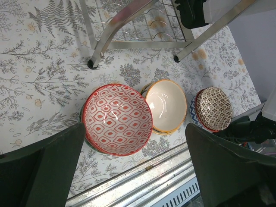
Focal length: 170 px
TCP lateral offset to the red-and-white ceramic bowl at (x=117, y=119) (inches; positive means right) = -1.4
gripper advance to level with the red-and-white ceramic bowl at (x=117, y=119) (inches) = 4.0
